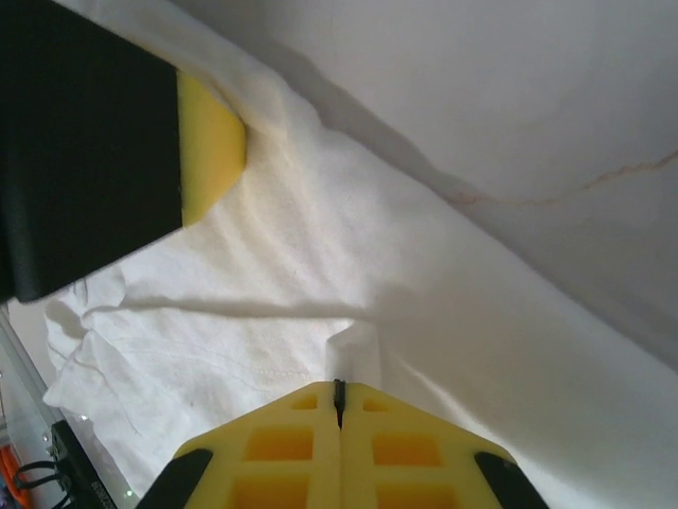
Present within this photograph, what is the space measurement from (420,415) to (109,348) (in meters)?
0.217

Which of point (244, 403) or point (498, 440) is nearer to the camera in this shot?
point (498, 440)

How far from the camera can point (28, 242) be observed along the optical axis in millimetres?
76

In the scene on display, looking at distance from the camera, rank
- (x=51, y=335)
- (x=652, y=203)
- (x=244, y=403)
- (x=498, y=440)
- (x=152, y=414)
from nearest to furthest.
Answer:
1. (x=652, y=203)
2. (x=498, y=440)
3. (x=244, y=403)
4. (x=152, y=414)
5. (x=51, y=335)

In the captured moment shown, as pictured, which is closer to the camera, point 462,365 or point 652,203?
point 652,203

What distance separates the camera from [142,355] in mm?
197

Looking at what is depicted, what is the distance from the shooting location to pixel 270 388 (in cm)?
14.6

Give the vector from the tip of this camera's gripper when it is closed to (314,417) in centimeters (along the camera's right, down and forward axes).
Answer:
(-0.5, -0.5, -2.1)

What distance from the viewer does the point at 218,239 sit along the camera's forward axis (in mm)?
145

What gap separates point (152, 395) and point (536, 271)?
0.205m

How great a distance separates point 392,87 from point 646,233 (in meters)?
0.060

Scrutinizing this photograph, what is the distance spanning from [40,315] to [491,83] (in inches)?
15.89

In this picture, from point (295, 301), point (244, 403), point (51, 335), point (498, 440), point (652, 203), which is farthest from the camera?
point (51, 335)

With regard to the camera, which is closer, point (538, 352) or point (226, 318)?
point (538, 352)

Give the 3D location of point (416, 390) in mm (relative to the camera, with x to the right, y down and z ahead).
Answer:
(22, 37, 114)

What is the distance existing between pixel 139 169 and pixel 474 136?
0.236 feet

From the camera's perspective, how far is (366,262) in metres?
0.115

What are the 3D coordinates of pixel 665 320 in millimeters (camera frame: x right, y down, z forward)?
(60, 12, 75)

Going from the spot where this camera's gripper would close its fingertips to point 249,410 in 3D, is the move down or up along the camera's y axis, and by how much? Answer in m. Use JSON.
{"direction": "down", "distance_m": 0.026}

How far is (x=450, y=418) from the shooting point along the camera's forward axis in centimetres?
10.9

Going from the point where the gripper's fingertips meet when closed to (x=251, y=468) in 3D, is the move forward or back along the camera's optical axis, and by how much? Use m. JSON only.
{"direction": "back", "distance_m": 0.036}

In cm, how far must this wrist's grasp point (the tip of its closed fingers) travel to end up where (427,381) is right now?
2.9

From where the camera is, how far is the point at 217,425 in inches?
6.83

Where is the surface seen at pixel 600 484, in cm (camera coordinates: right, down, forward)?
(5.7, 4.9, 8.9)

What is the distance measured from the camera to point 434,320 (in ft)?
0.346

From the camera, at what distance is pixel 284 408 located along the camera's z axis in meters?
0.077

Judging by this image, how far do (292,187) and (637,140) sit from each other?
8.2 cm
